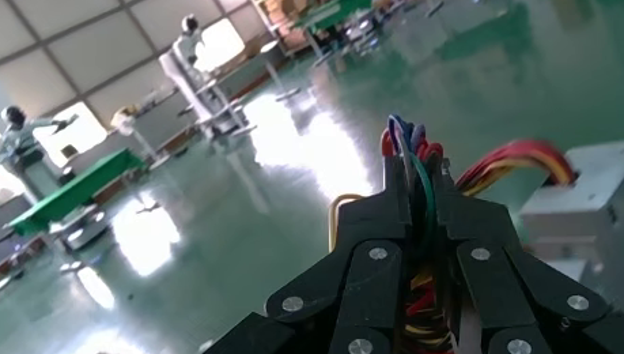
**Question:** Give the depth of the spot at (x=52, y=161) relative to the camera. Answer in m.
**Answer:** 6.7 metres

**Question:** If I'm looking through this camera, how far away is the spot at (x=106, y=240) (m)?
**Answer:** 6.2 metres

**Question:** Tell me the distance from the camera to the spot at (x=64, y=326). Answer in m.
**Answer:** 4.6 metres

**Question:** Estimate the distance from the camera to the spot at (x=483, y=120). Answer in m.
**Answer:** 3.7 metres

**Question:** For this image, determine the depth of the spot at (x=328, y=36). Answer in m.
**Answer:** 9.3 metres

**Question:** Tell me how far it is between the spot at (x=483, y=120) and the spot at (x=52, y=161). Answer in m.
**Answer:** 4.9 metres

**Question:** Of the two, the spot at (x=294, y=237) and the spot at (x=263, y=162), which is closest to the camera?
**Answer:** The spot at (x=294, y=237)

